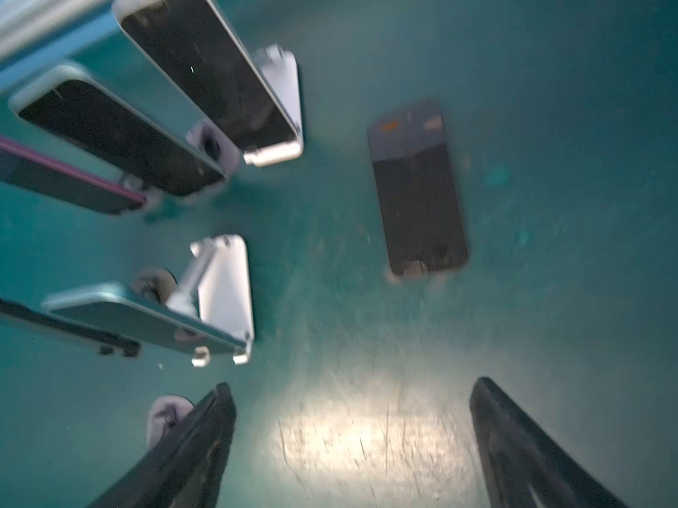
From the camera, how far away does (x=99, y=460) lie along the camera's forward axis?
0.387 meters

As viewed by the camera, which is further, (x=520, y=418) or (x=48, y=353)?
(x=48, y=353)

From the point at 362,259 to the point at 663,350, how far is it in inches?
9.13

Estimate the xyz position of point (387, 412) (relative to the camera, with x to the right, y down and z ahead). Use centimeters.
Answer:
(4.5, 13.4, 26.7)

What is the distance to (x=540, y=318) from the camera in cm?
22.8

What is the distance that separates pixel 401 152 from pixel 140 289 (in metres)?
0.353

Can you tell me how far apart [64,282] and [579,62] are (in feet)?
2.151

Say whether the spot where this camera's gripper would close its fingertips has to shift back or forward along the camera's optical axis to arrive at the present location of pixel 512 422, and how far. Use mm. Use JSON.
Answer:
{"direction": "back", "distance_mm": 23}

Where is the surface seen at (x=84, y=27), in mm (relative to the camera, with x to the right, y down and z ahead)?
(-384, -320, 421)

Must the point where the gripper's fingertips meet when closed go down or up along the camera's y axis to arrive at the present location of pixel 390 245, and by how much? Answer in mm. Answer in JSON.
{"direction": "up", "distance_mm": 52}

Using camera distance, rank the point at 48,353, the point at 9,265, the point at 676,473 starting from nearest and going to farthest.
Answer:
1. the point at 676,473
2. the point at 48,353
3. the point at 9,265

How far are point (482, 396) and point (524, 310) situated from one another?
178mm

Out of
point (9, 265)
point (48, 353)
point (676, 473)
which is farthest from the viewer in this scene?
point (9, 265)

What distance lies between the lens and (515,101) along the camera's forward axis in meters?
0.237

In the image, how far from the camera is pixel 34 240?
457 mm

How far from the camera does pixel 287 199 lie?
1.019 ft

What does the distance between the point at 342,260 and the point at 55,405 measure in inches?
17.89

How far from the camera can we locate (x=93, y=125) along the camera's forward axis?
0.227m

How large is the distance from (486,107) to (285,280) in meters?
0.248

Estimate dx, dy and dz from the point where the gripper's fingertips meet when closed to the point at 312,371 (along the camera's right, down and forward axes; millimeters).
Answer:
(-28, 65, 197)

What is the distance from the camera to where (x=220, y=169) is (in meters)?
0.303

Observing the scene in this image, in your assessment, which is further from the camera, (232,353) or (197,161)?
(232,353)

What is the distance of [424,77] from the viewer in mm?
264

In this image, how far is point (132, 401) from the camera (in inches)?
14.69

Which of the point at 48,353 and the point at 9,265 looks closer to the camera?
the point at 48,353

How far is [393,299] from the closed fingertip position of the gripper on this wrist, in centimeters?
17.8

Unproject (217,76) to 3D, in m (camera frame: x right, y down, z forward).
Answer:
(-0.098, -0.135, 0.226)
